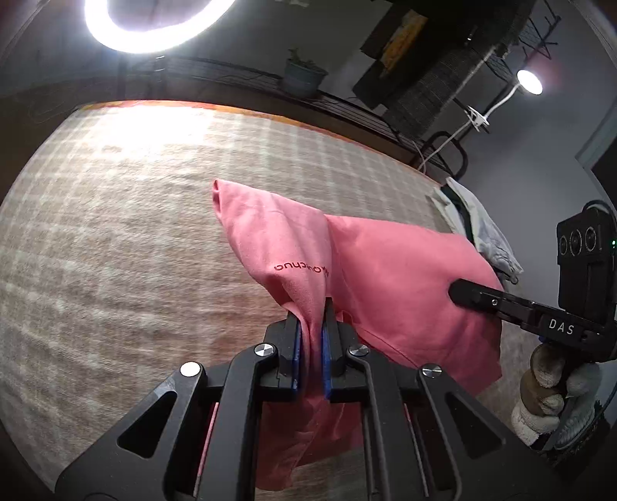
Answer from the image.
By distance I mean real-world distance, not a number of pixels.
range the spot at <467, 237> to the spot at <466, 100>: 150cm
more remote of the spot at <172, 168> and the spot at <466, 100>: the spot at <466, 100>
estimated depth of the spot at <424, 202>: 43cm
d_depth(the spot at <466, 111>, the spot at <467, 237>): 33cm
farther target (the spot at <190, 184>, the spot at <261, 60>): the spot at <261, 60>
